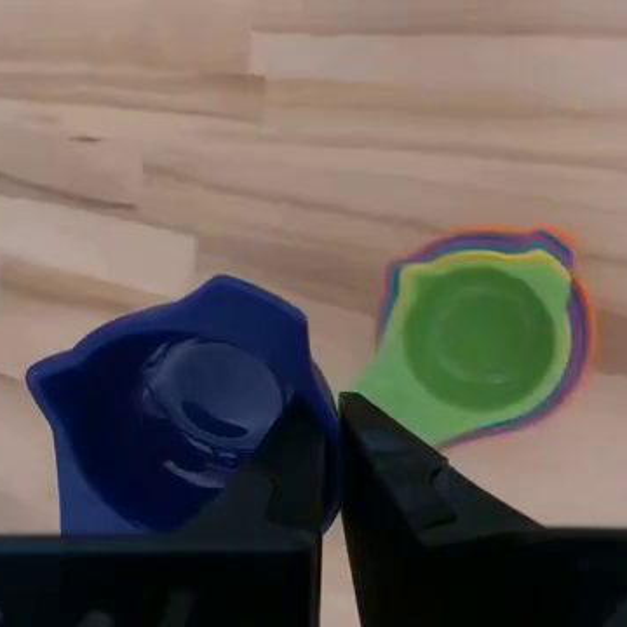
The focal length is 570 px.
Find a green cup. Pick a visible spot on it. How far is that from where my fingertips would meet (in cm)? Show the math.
Where the fingertips would meet: pixel (332, 414), depth ≈ 10.9 cm
Green cup: pixel (476, 335), depth ≈ 21.8 cm
Forward = object depth - fingertip depth = 21.8 - 10.9 = 10.9 cm
Right of the fingertips ≈ 6.6 cm
Down from the fingertips ≈ -1.2 cm
Distance = √(forward² + right² + down²) = √(10.9² + 6.6² + (-1.2)²) = 12.8 cm
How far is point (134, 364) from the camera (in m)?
0.115
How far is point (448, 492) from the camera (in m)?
0.067
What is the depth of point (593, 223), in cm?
25.5
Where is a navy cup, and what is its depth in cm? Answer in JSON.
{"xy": [182, 427], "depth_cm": 12.0}
